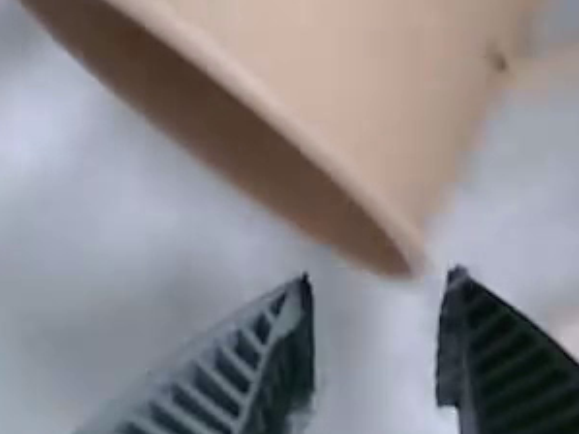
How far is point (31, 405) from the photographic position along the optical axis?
6.06 inches

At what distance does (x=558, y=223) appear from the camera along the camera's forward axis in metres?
0.141

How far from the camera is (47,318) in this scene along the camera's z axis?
0.155 metres

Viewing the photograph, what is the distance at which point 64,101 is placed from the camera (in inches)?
6.28

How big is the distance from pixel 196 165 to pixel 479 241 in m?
0.050

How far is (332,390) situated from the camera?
145mm

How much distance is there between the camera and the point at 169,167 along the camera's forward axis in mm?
154

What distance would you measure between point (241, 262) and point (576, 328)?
0.055 m

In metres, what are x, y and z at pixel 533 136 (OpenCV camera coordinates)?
(0.041, -0.013, 0.144)

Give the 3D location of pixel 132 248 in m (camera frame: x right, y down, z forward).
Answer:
(-0.027, 0.005, 0.154)

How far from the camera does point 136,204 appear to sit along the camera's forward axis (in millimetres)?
155

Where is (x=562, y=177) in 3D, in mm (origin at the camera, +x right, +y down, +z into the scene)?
(45, -6, 142)

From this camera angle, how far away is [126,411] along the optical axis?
104 millimetres

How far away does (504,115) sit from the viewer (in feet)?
0.478

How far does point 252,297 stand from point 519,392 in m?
0.056
